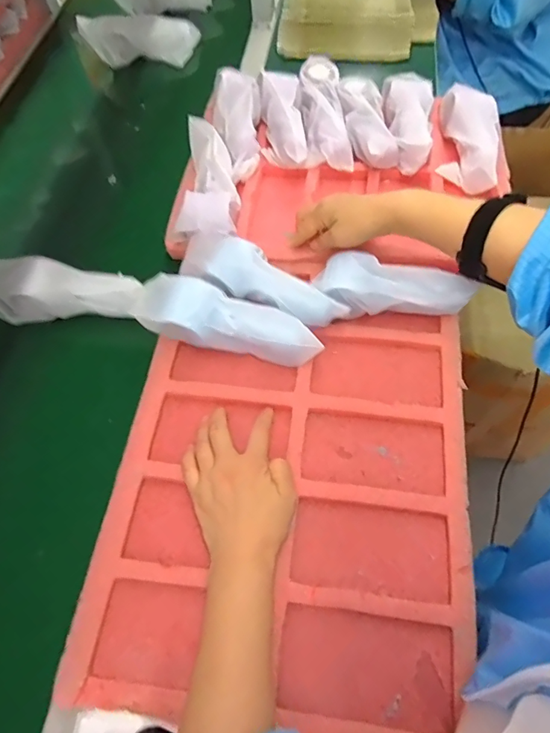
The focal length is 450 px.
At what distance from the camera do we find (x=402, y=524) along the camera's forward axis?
1.367ft

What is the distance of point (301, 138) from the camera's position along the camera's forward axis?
1.994 ft

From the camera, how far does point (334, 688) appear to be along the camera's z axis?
366mm

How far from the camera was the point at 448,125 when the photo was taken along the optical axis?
24.67 inches

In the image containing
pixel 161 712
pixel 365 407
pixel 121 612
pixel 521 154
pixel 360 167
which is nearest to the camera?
pixel 161 712

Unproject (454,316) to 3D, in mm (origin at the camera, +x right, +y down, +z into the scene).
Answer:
(203, -56, 509)

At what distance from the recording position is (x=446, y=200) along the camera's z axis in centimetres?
43.8

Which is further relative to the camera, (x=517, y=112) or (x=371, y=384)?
(x=517, y=112)

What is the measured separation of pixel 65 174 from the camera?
104.5 cm

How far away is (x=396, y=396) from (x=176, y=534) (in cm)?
26.3

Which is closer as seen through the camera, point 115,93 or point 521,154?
point 115,93

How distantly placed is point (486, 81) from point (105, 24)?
2.579 feet

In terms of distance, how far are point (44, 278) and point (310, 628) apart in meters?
0.464

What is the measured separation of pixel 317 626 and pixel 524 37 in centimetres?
117.9

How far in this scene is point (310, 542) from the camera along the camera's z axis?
0.408m

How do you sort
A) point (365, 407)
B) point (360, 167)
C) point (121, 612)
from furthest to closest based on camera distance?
point (360, 167) → point (365, 407) → point (121, 612)

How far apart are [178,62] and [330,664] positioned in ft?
3.088

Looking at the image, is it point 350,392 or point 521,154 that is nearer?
point 350,392

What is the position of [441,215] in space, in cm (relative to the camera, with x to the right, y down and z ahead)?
(16.4, -14.8, 44.1)

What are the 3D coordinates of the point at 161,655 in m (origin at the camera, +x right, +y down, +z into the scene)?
(-0.094, 0.241, 0.379)

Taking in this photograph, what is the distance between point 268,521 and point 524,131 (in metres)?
1.056

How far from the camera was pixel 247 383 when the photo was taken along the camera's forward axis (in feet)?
1.626

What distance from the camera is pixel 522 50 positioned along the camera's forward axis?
95.4cm
